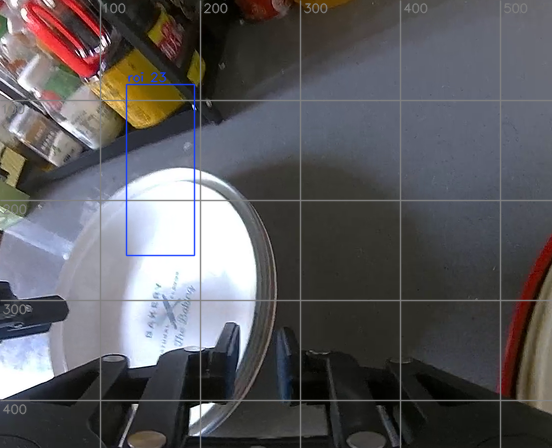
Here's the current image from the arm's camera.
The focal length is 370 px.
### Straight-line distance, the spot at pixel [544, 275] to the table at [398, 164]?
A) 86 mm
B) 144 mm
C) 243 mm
B

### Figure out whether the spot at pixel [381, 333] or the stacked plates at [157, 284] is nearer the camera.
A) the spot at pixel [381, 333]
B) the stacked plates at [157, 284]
A

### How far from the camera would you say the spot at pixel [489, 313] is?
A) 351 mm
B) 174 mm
B

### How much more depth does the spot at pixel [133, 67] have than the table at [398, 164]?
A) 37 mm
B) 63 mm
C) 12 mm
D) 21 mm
A

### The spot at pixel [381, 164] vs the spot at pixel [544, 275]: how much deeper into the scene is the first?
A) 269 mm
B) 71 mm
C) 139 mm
C

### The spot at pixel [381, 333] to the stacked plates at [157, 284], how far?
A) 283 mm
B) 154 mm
B

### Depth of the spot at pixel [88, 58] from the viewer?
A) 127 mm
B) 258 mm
B

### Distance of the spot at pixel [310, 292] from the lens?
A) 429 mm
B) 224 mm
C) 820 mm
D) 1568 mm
B

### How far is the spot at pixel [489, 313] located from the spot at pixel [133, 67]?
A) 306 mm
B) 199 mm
A

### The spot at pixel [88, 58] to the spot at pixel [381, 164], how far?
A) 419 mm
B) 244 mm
B

